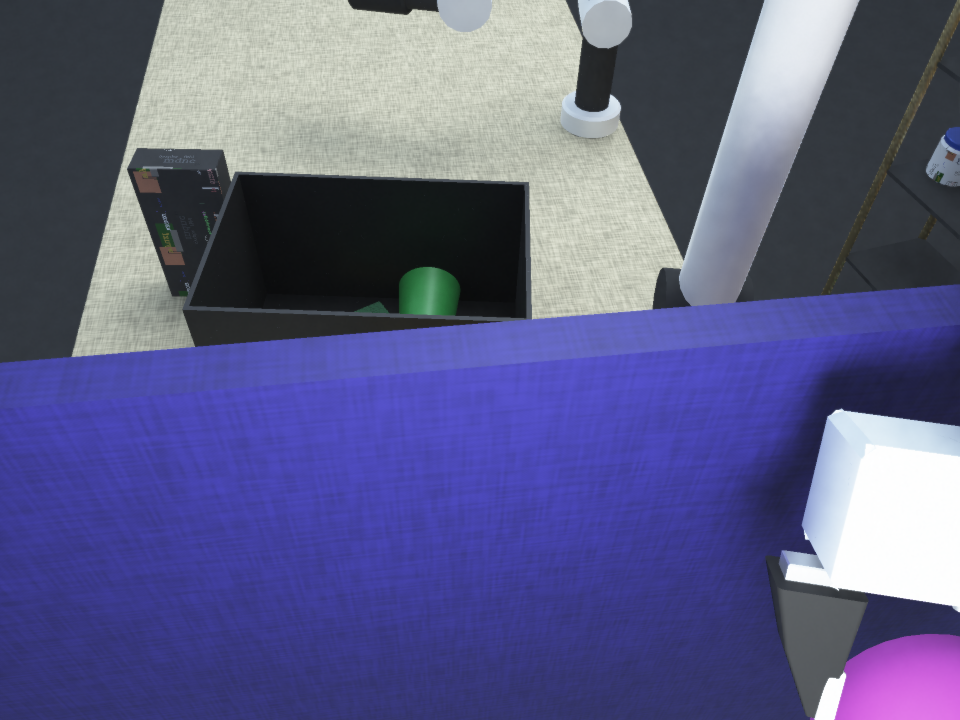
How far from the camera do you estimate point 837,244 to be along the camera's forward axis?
97.82 inches

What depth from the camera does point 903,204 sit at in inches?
103.38

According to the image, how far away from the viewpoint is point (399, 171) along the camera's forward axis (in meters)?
1.12

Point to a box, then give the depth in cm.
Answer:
(179,205), 85.2 cm

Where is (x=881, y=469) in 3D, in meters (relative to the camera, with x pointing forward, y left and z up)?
(0.237, -0.117, -0.032)

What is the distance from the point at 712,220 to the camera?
2.032ft

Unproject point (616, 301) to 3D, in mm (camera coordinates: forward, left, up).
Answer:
(963, -161, 69)

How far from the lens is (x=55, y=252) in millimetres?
2377

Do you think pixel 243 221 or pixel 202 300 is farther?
pixel 243 221

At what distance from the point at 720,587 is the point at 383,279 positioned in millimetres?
592

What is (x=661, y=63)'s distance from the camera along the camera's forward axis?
319.4 centimetres

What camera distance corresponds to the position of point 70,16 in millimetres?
3336

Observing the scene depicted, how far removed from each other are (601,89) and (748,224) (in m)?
0.61

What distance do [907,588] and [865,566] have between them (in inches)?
0.57

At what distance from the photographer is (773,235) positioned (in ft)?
8.22

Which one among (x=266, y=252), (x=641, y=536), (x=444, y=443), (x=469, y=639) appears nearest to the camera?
(x=444, y=443)

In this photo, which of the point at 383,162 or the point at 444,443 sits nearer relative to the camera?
the point at 444,443

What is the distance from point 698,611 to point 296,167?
0.87 metres
